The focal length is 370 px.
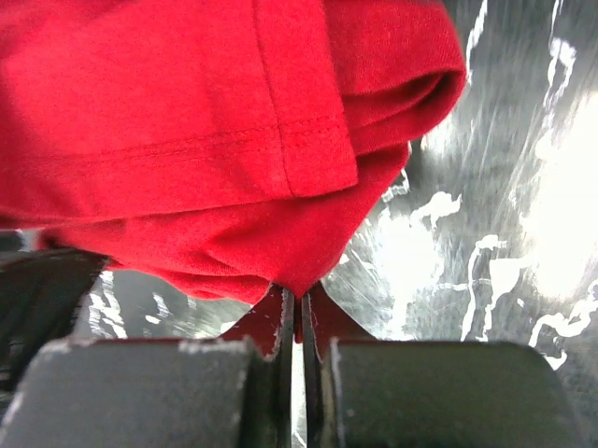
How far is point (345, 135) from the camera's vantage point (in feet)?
0.362

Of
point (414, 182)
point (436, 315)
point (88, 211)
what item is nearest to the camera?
point (88, 211)

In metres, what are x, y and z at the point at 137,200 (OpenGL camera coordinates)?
(-0.058, 0.010, -0.129)

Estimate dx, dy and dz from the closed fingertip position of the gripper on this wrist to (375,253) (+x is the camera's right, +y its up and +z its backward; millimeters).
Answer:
(38, 7, -35)

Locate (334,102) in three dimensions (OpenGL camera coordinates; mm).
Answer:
(9, 37, -109)

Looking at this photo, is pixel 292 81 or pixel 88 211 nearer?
pixel 292 81

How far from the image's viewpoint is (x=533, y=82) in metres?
0.140

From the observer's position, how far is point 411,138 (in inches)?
4.82

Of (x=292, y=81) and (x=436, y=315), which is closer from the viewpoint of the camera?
(x=292, y=81)

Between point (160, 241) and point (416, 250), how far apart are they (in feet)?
0.384

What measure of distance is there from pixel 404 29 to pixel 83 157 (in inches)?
4.45

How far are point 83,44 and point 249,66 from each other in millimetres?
56

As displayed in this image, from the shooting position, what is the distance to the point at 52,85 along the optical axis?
0.397 feet

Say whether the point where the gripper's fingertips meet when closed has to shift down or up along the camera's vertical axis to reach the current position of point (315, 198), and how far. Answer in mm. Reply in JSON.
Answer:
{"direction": "up", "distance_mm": 29}

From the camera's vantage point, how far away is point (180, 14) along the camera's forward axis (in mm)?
110

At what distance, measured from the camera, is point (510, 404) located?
3.0 cm

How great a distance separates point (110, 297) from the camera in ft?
0.778

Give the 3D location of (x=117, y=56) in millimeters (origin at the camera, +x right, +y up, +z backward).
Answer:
(-59, 55, -116)

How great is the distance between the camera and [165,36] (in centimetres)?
11.2

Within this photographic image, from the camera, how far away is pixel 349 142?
0.111 meters

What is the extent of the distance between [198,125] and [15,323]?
10.3cm

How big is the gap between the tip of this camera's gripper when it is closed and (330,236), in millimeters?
35

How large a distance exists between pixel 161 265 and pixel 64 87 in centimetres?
7.0

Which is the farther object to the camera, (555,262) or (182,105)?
(555,262)

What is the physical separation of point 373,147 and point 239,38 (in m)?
0.053

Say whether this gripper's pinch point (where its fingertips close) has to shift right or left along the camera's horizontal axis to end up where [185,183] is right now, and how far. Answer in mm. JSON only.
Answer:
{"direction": "left", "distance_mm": 38}

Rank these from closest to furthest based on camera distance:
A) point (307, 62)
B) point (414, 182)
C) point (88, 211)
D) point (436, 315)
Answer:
point (307, 62)
point (88, 211)
point (414, 182)
point (436, 315)
